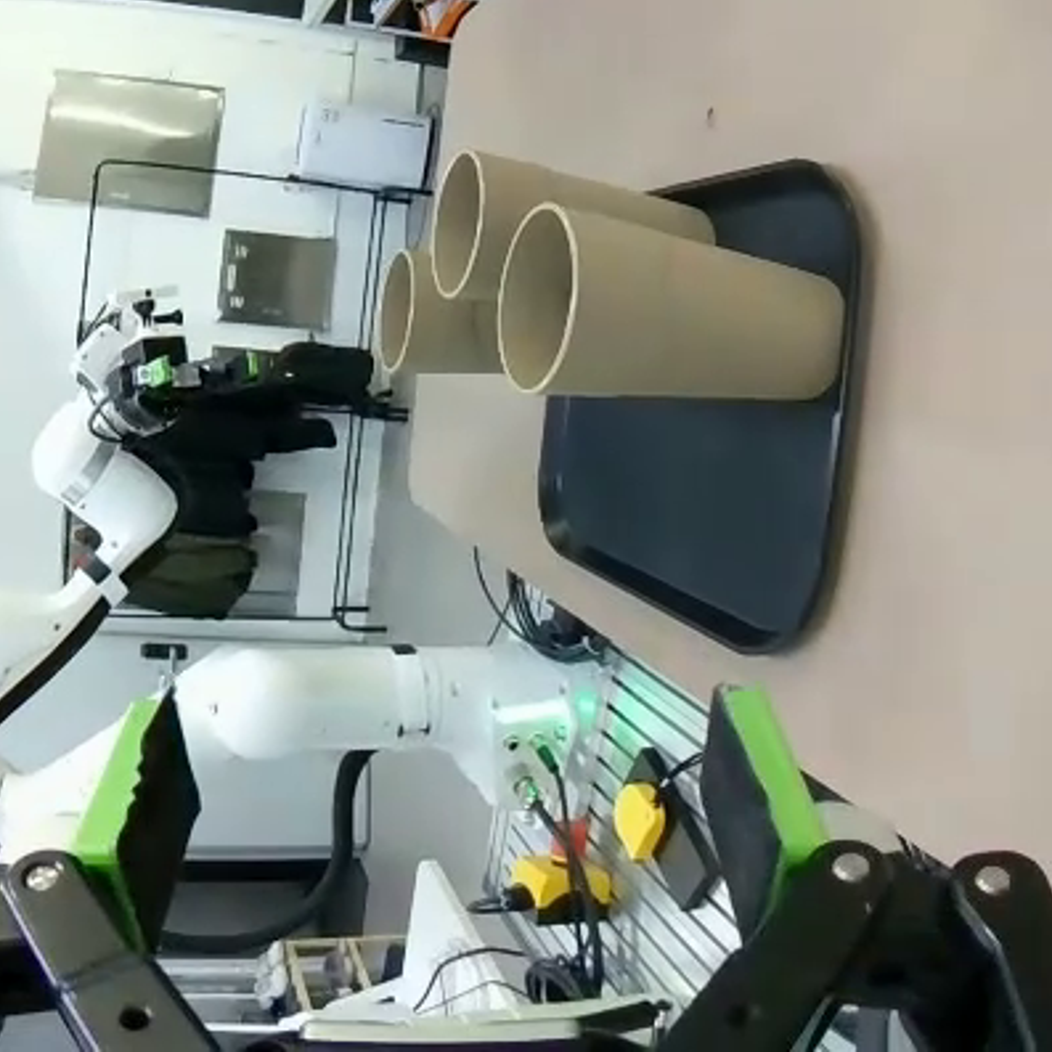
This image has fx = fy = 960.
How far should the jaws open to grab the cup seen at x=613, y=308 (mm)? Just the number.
70
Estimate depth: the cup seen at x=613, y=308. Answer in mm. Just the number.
390
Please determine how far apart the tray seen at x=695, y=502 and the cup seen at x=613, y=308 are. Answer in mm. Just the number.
215
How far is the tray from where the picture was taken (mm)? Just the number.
565
